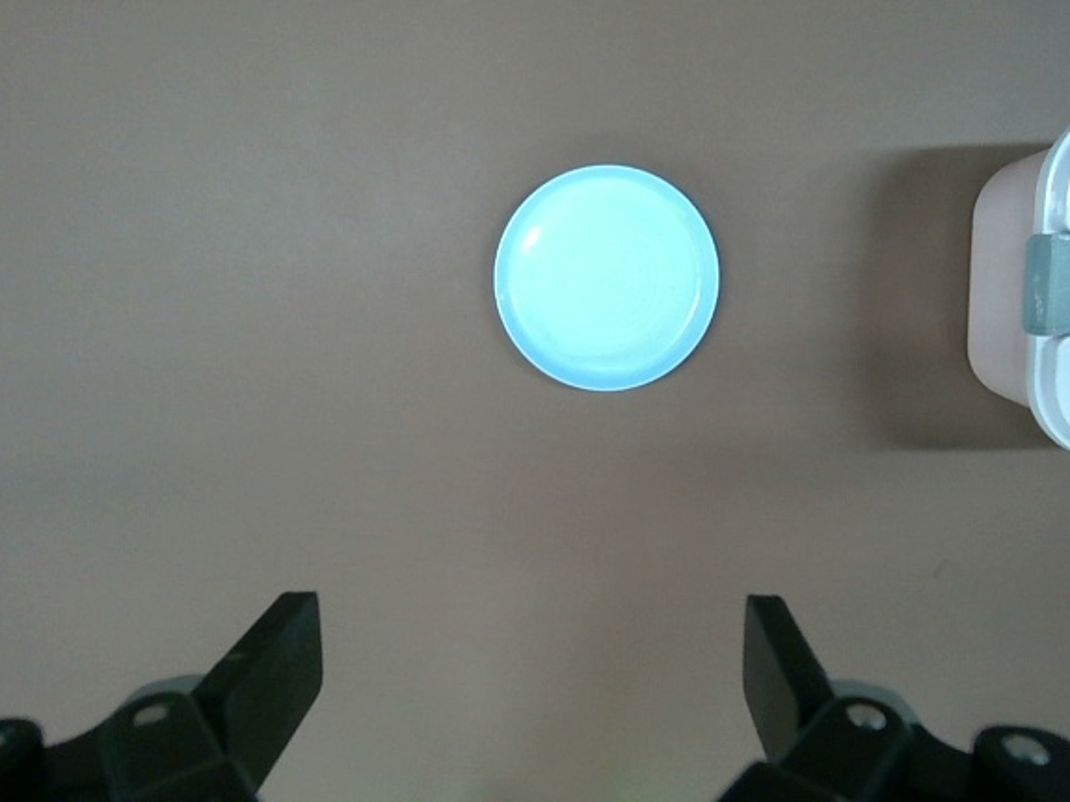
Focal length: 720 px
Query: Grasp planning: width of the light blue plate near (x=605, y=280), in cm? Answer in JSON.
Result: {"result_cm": 18.6}
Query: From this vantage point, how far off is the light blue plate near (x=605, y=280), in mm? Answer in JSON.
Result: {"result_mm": 613}
